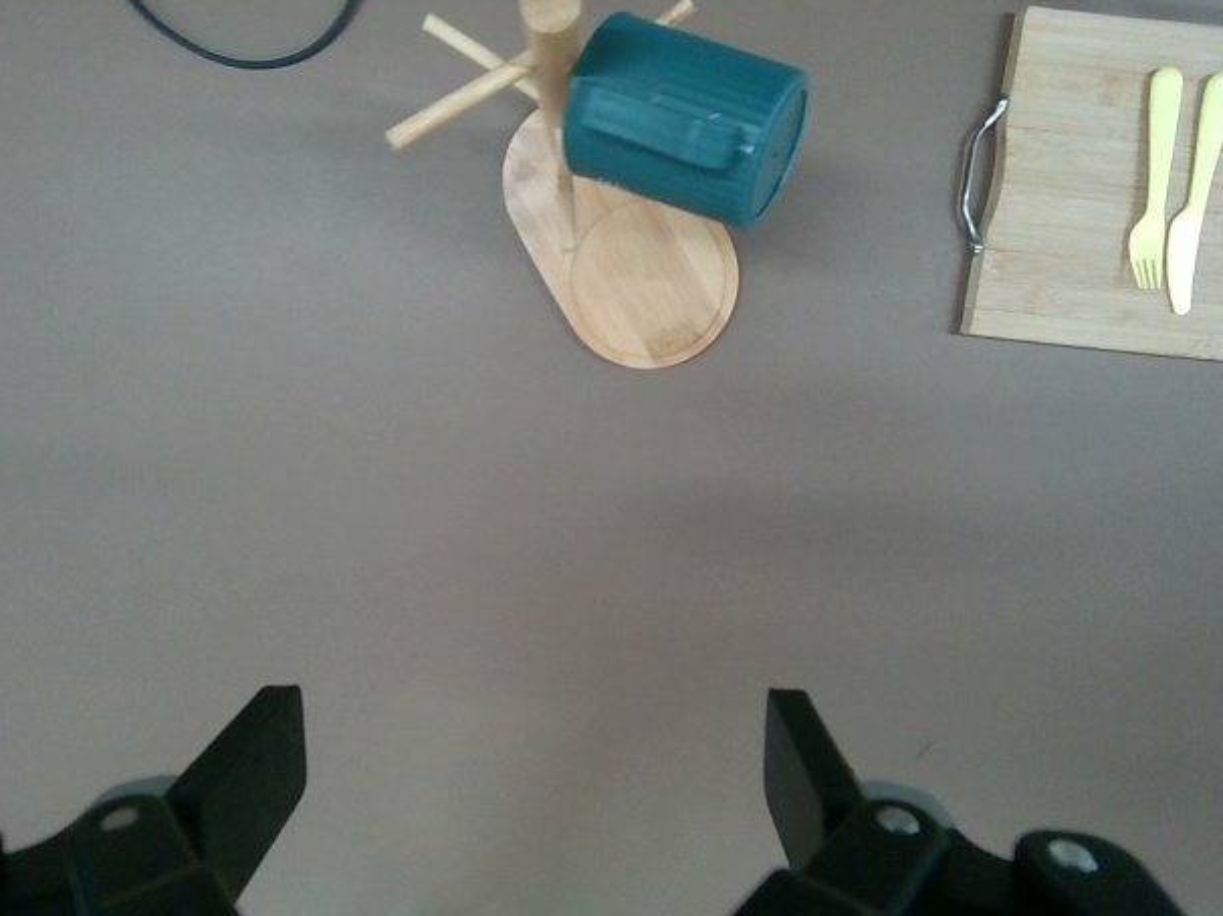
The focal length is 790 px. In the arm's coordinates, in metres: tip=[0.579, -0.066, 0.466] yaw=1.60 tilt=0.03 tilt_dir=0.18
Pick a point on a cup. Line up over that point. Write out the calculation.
Cup: pixel (685, 118)
Spot straight below the gripper: (568, 446)
Gap right in the picture ≈ 0.060 m
Gap up in the picture ≈ 0.179 m
Picture right, in the arm's axes = (cos(yaw), sin(yaw)) = (cos(1.60), sin(1.60)) = (-0.029, 1.000)
Picture up, in the arm's axes = (-sin(yaw), cos(yaw)) = (-1.000, -0.029)
Move = gap right * picture right + gap up * picture up = 0.060 * (-0.029, 1.000) + 0.179 * (-1.000, -0.029) = (-0.181, 0.055) m
New position = tip + move = (0.579, -0.066) + (-0.181, 0.055) = (0.398, -0.011) m
Length of the move = sqrt((-0.181)^2 + 0.055^2) = 0.189 m
Already lined up (within 0.02 m)? 0.189 >= 0.02, so no
